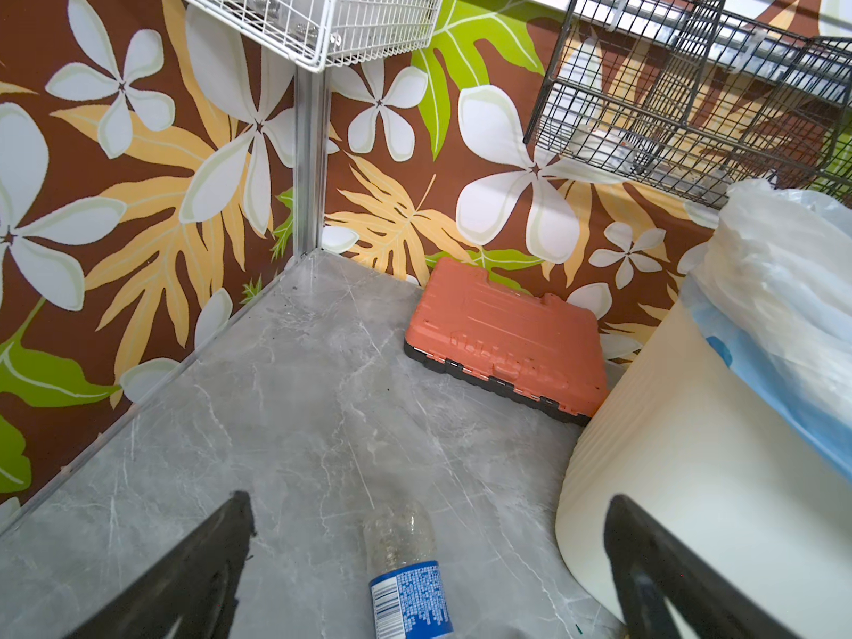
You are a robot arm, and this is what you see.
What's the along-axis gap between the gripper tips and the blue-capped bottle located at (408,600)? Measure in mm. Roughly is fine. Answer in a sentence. The gripper's remaining advance to be level with the blue-capped bottle located at (408,600) is 80 mm.
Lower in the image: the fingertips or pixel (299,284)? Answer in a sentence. The fingertips are lower in the image.
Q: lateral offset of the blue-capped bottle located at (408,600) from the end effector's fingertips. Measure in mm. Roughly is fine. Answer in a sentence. The TCP must translate sideways to align with the blue-capped bottle located at (408,600), by 10 mm to the left.
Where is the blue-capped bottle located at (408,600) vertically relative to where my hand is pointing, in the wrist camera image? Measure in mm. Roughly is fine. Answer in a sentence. To line the gripper up with the blue-capped bottle located at (408,600) in its own frame, it must move 190 mm down.
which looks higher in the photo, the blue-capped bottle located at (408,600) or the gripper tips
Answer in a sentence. The gripper tips are higher in the photo.
